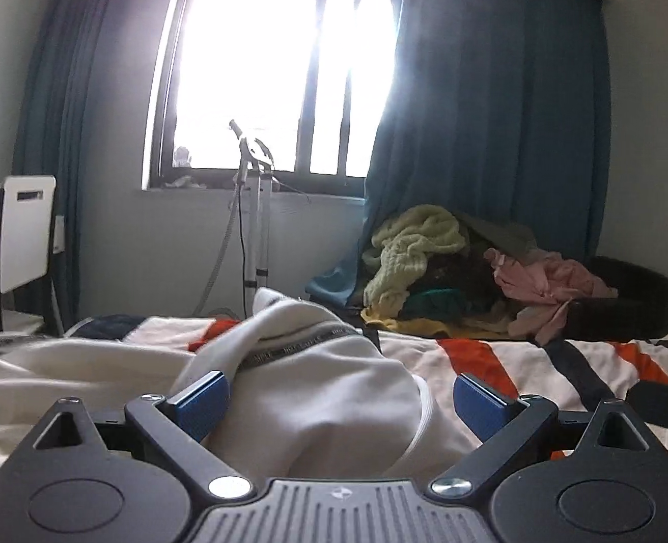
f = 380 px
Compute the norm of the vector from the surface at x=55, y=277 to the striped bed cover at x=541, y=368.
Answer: 6.6 feet
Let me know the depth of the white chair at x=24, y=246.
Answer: 3.2 feet
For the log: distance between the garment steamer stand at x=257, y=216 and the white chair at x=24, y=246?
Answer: 3.3 feet
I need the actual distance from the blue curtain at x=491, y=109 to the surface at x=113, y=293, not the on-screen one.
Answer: 6.9 feet
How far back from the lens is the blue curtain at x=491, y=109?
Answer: 5.4 feet
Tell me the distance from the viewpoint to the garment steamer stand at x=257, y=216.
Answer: 5.4 feet
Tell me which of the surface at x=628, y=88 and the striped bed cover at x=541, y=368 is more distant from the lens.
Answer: the surface at x=628, y=88
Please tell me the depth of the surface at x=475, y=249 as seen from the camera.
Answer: 4.9 feet
